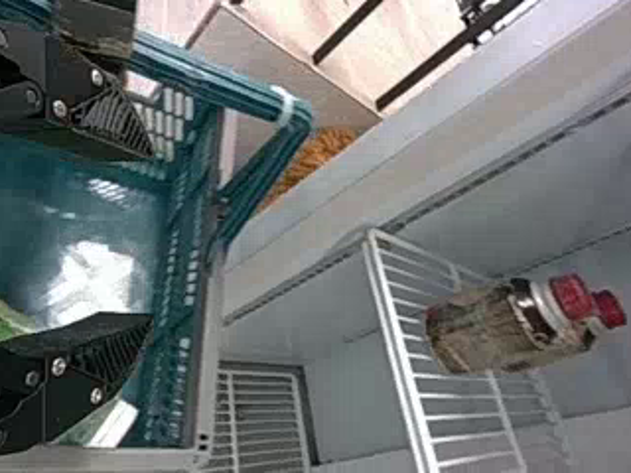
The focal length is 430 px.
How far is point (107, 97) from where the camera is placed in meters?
0.151

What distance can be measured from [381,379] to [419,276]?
0.327 meters

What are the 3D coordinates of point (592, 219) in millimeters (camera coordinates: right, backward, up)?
(319, -507, 19)

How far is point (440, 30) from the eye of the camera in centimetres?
270.7

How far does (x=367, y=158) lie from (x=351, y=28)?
88.2cm

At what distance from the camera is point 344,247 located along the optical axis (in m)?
0.459

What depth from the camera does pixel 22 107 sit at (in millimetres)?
116

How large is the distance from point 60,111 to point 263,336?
0.583 meters

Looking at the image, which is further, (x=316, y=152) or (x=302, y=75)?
(x=316, y=152)

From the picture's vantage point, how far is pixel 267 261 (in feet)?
1.523

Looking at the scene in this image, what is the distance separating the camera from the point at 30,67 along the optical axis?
12.0cm

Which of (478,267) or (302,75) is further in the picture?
(302,75)

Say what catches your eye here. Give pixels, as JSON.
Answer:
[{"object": "white cap", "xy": [113, 422]}]

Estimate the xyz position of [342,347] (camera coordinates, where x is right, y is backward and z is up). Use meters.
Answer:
(0.050, -0.822, -0.213)

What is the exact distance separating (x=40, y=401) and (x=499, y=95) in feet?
1.036

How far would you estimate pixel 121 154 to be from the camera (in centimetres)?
16.6

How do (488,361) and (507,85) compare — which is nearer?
(507,85)

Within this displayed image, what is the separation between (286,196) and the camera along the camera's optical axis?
1.370 ft
